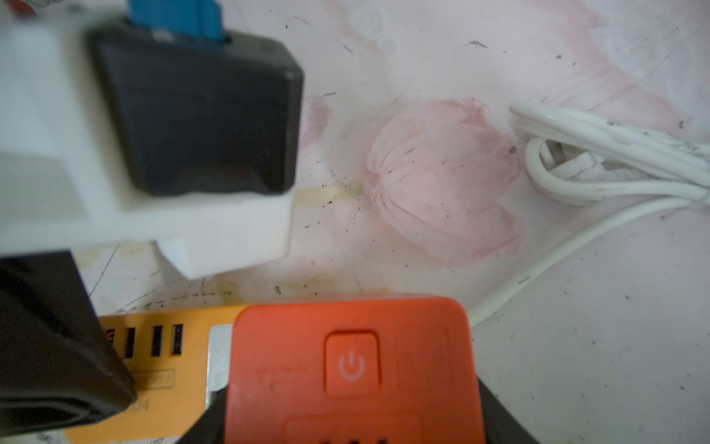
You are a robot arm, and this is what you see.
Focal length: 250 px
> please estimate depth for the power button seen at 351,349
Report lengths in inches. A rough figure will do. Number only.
2
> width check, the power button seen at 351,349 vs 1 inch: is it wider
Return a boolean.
False
